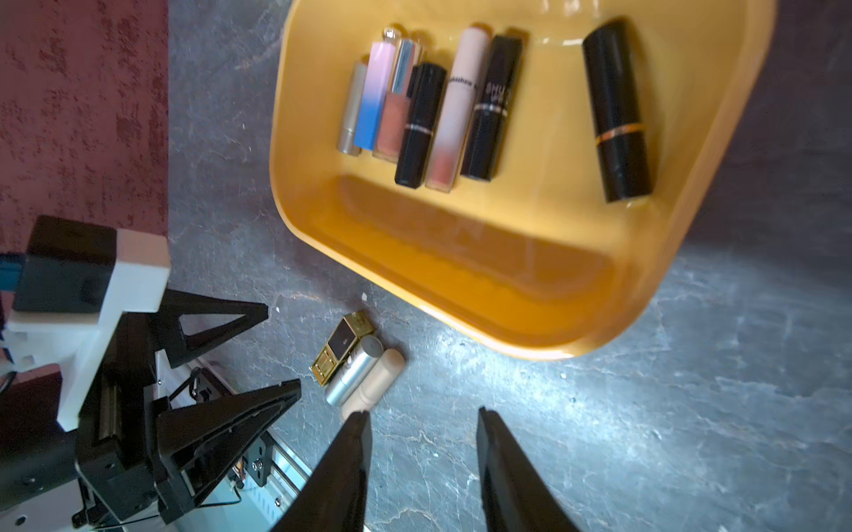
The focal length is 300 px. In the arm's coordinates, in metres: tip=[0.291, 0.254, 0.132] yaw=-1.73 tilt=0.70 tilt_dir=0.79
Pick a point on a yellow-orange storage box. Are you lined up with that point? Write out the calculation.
Yellow-orange storage box: at (460, 317)
Spot straight below the gripper: (528, 330)
Gap right in the picture: about -0.016 m
Gap up in the picture: about 0.020 m
Picture right, in the arm's axes = (cos(yaw), sin(yaw)) = (cos(-1.73), sin(-1.73)) = (-0.159, -0.987)
Picture up, in the arm's axes = (-sin(yaw), cos(yaw)) = (0.987, -0.159)
Move = gap right * picture right + gap up * picture up = -0.016 * (-0.159, -0.987) + 0.020 * (0.987, -0.159) = (0.022, 0.013) m
Goal = tip + move = (0.291, 0.254) + (0.022, 0.013) = (0.313, 0.267) m
Distance to move = sqrt(0.022^2 + 0.013^2) = 0.026 m
Lined up (within 0.02 m)? 0.026 >= 0.02, so no
